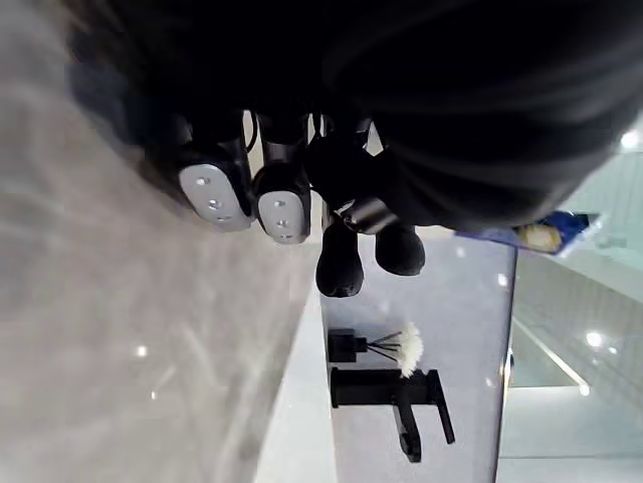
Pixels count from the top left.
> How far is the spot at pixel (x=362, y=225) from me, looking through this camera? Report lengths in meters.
The depth is 0.09m.
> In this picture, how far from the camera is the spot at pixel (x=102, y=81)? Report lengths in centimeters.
The spot at pixel (x=102, y=81) sits about 6cm away.
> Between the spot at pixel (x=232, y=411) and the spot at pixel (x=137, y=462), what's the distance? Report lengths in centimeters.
Roughly 5cm.
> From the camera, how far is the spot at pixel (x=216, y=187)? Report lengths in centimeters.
It's 8cm away.
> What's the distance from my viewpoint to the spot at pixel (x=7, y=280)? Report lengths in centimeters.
I'd estimate 4cm.
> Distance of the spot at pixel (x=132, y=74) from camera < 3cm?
no
